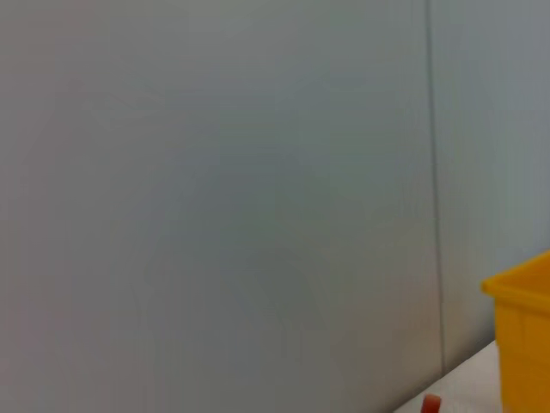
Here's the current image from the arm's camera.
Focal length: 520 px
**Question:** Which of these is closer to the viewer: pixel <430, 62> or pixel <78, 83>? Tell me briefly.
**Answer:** Pixel <78, 83>.

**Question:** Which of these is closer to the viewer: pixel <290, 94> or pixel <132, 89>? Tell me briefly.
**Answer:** Pixel <132, 89>.

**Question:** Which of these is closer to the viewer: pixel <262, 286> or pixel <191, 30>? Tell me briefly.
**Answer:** Pixel <191, 30>.

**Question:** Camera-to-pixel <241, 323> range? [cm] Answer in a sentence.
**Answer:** That's 35.0 centimeters.

